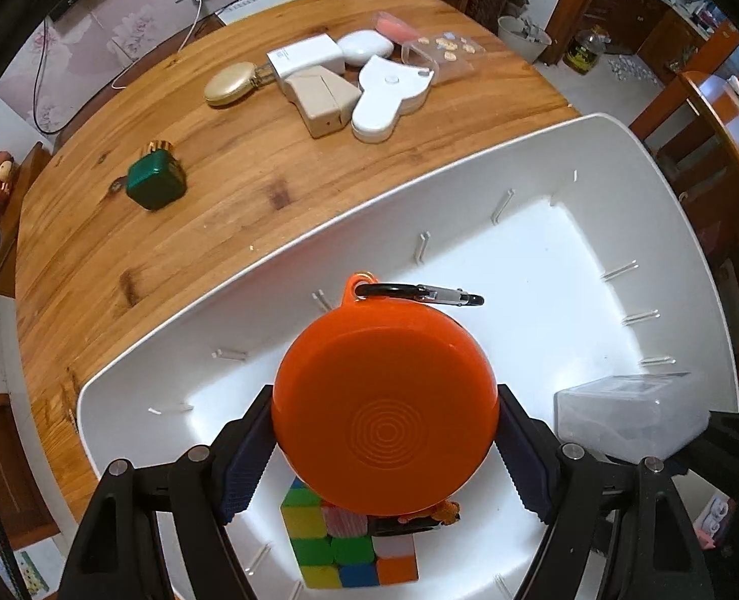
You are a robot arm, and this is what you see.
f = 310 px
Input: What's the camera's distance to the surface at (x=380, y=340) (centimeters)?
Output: Maybe 8.3 centimeters.
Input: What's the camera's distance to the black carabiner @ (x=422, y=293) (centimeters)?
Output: Maybe 9.9 centimeters.
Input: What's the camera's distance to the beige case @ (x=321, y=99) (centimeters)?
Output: Maybe 17.9 centimeters.
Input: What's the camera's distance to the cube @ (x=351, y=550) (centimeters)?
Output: Maybe 9.9 centimeters.
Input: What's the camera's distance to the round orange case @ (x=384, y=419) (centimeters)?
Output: Maybe 8.4 centimeters.
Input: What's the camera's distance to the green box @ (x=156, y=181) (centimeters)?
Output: Maybe 16.5 centimeters.
